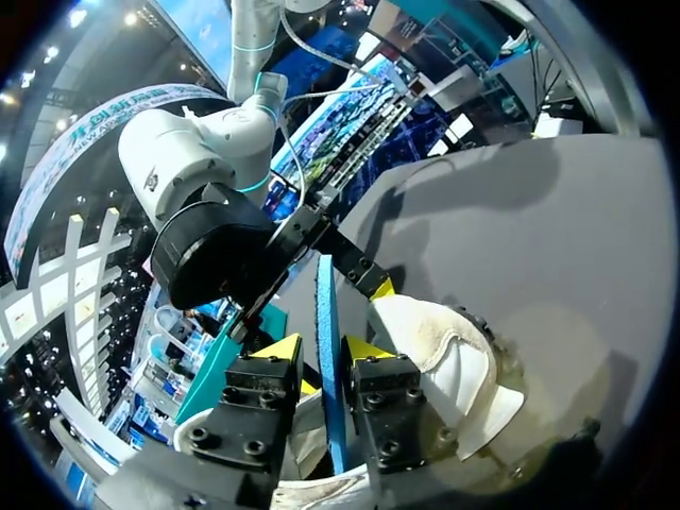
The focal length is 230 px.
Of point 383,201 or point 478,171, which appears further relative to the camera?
point 383,201

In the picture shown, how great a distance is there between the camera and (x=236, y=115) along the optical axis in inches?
9.25

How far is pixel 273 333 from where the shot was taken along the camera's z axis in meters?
0.547

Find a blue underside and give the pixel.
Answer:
(327, 318)

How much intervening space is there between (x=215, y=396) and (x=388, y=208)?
0.564 m

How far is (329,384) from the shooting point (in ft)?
0.280

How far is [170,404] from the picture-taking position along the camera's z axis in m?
3.469

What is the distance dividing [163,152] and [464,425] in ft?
0.973

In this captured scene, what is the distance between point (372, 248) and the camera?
466 millimetres

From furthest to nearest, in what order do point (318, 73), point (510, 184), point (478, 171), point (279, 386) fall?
1. point (318, 73)
2. point (478, 171)
3. point (510, 184)
4. point (279, 386)

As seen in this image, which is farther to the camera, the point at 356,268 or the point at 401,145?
the point at 401,145

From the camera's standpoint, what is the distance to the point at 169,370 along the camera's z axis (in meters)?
3.765

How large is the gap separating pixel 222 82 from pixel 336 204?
4145 millimetres

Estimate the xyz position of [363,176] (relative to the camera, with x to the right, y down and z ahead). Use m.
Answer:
(0.325, -0.801, 2.222)

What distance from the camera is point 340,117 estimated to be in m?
1.978

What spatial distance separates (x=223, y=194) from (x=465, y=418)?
205 millimetres

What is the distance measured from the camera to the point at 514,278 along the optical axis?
5.87 inches

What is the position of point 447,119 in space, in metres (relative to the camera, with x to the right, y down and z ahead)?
(1.293, -1.511, 1.948)
